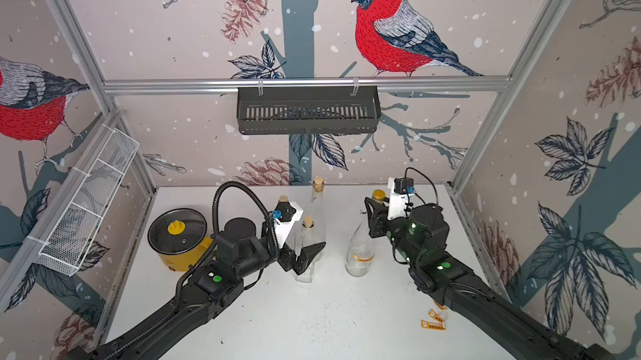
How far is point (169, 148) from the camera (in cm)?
112.7
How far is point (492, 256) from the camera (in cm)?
106.3
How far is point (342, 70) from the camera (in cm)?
94.7
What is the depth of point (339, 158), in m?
1.195
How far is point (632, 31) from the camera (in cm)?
59.3
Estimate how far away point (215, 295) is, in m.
0.547
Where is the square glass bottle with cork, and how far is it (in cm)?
(284, 204), 60.8 cm
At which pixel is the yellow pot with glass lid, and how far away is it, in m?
(179, 238), 0.924 m
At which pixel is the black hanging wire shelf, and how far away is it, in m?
(258, 113), 0.949 m
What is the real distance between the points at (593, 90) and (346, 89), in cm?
54.7
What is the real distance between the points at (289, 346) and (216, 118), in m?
0.726
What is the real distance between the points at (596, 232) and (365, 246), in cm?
50.4
